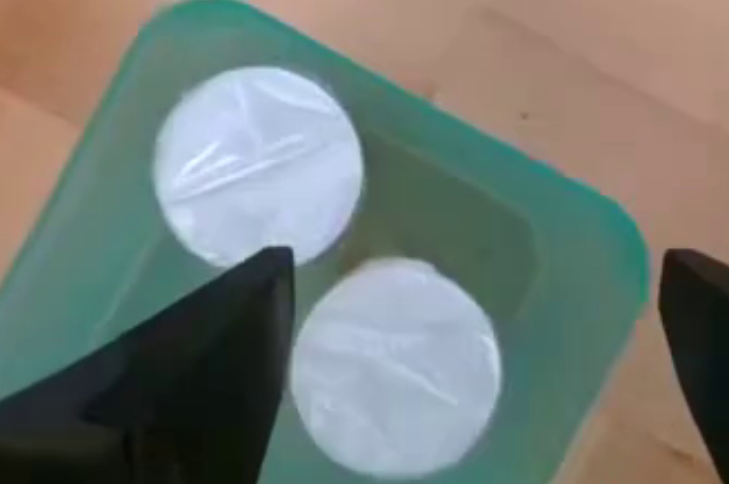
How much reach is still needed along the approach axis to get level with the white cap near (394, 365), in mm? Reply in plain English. The approach depth from the fingertips to the white cap near (394, 365) is about 31 millimeters.
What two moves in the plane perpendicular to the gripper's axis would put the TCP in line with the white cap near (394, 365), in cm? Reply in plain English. The alignment correction needed for the white cap near (394, 365) in the gripper's frame is 1.6 centimeters to the left and 4.2 centimeters down.
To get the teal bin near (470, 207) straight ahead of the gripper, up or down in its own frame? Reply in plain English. For pointing at the teal bin near (470, 207), the required vertical shift in the gripper's own frame is down.
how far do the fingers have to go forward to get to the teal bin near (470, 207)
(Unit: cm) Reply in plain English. Counting only the direction the gripper points, the teal bin near (470, 207) is ahead of the jaw tips by 10.8 centimeters.
